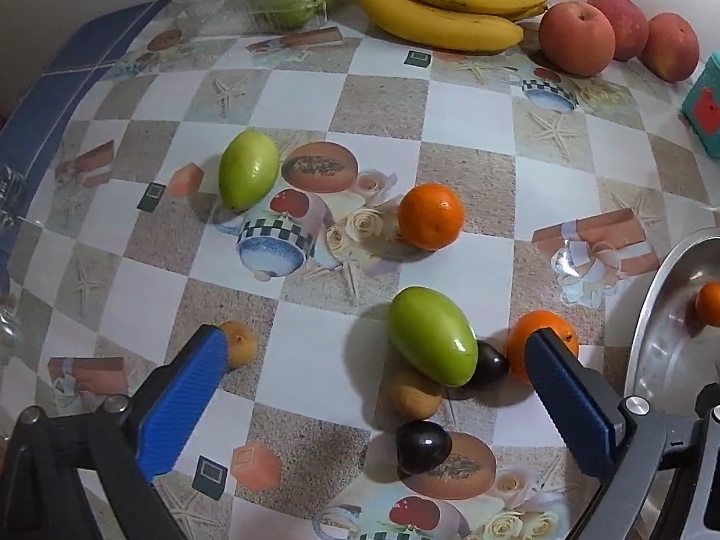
[request] Compared with 20 millimetres, is the green mango at pixel 431,335 narrower?
[1] No
[2] Yes
[reply] [1] No
[request] From the camera's view, compared with the green mango at pixel 431,335, is the bowl at pixel 658,338 right or left?
[1] right
[2] left
[reply] [1] right
[request] For the green mango at pixel 431,335, the stationary target, which direction must the small brown fruit at pixel 239,340 be moved horizontally in the image?
[1] right
[2] left
[reply] [1] right
